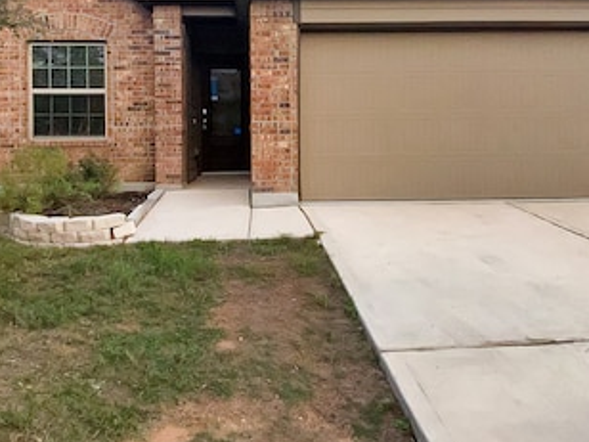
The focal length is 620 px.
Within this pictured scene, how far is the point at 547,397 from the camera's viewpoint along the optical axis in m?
3.05

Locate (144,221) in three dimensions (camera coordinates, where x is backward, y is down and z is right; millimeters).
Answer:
(-7114, -24, -1740)

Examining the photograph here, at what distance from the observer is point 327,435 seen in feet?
9.38

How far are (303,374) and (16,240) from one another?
13.6 ft

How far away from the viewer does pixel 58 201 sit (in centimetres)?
732

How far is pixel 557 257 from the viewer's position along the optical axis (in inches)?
212

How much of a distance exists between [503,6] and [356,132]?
2427 mm

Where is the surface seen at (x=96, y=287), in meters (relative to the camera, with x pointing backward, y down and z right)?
(-4.65, 0.48, -1.48)

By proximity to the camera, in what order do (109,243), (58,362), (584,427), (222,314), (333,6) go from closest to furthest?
(584,427) → (58,362) → (222,314) → (109,243) → (333,6)

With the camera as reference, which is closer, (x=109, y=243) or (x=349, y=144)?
(x=109, y=243)

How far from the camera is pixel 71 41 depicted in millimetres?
9378

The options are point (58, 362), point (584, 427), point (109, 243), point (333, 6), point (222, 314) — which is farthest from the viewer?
point (333, 6)

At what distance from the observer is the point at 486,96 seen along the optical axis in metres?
8.01

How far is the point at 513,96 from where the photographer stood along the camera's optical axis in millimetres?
8023

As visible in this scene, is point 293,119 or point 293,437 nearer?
point 293,437

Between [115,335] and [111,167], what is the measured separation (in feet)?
19.1

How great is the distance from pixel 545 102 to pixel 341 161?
278 cm

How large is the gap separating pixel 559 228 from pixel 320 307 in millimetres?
3344

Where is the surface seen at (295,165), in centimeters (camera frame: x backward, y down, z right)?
(-783, -73, 0)

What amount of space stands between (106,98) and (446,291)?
694cm

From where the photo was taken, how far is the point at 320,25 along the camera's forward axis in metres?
7.55

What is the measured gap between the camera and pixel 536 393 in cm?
309
